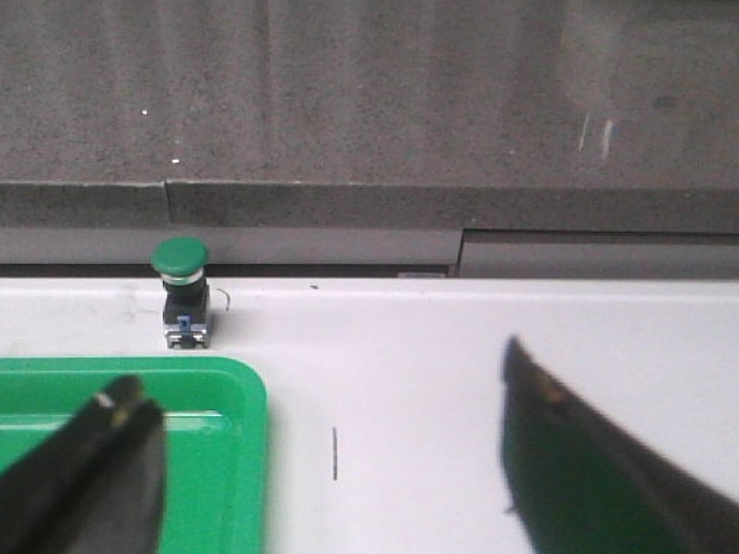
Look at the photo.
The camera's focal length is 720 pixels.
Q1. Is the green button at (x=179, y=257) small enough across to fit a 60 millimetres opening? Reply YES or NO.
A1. YES

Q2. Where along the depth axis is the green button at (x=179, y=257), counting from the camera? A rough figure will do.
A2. 0.49 metres

